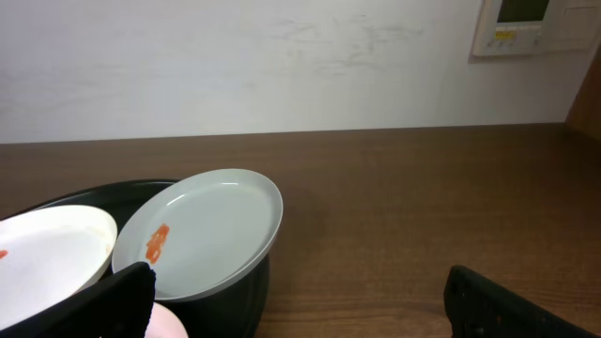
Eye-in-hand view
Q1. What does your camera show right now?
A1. My camera shows pale dishes in a dark container on a brown wooden surface, with a white wall behind and my gripper's dark fingers at the lower edges.

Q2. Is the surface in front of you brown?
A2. Yes, it's brown.

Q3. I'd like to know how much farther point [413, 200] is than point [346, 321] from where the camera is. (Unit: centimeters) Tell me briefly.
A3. Estimated 15.0 centimetres.

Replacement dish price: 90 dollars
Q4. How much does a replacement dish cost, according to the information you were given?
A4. 90 dollars

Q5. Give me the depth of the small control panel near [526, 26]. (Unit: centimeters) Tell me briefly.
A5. 53.0 centimetres from the camera.

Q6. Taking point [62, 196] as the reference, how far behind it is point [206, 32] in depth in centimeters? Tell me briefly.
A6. 12.0 centimetres.

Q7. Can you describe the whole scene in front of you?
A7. A brown wood-grain surface fills most of the view, with a dark container of pale dishes on the left, one of them showing an orange mark. Behind it is a whitish wall with a device that has a dark screen mounted at the upper right. Two dark gripper fingers reach in from the bottom left and right.

